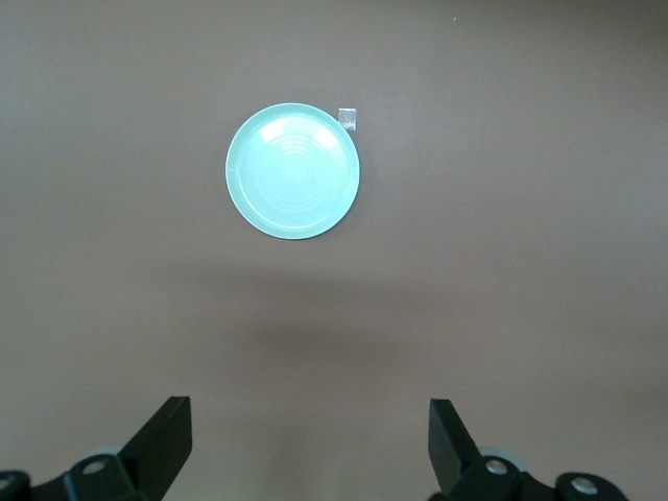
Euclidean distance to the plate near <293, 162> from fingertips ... 17.6 inches
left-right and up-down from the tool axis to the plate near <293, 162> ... 2.0 inches left and 6.1 inches up
